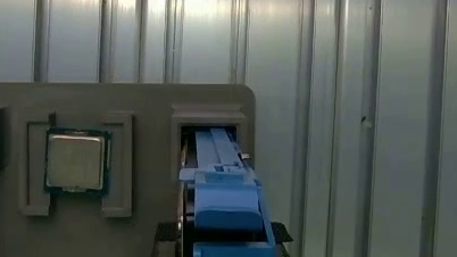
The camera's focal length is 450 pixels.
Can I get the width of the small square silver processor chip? Best guess: 3.2 centimetres.
